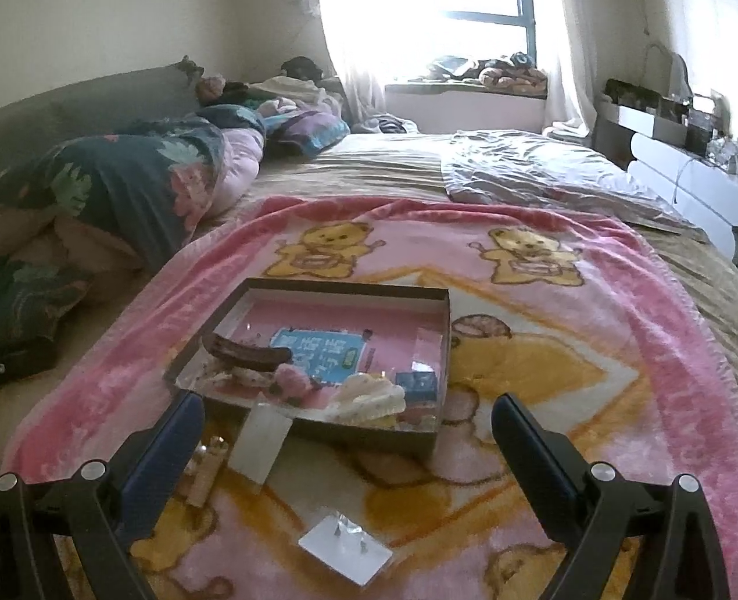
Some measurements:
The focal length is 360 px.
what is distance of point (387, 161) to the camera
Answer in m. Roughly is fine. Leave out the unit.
1.15
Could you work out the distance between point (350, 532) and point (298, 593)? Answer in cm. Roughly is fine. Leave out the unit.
7
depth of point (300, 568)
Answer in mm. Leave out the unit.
213
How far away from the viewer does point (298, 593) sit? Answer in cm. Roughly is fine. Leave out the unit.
19
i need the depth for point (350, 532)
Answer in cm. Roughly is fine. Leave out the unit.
23
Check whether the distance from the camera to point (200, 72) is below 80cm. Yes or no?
no
